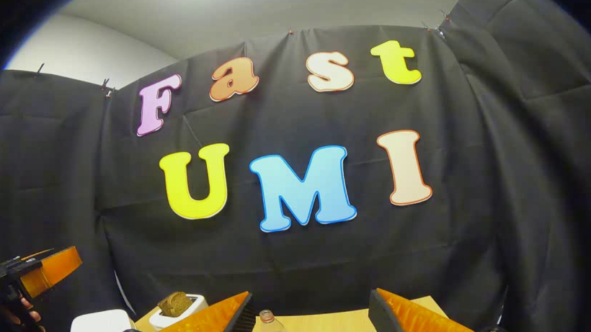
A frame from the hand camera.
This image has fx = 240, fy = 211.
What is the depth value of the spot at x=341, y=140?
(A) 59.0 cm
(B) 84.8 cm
(B) 84.8 cm

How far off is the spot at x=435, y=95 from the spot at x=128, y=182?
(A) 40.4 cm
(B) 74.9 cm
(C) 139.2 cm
(C) 139.2 cm

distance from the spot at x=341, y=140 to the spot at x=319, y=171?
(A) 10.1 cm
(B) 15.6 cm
(B) 15.6 cm

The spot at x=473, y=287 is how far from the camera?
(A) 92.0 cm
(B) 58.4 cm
(B) 58.4 cm

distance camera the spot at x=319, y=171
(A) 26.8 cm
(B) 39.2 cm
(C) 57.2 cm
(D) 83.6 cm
(D) 83.6 cm

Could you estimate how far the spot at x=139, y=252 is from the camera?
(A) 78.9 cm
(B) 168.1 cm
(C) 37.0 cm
(A) 78.9 cm

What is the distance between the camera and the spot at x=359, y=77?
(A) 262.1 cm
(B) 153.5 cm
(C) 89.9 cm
(C) 89.9 cm

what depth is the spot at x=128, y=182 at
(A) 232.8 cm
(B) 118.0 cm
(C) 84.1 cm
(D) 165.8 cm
(C) 84.1 cm

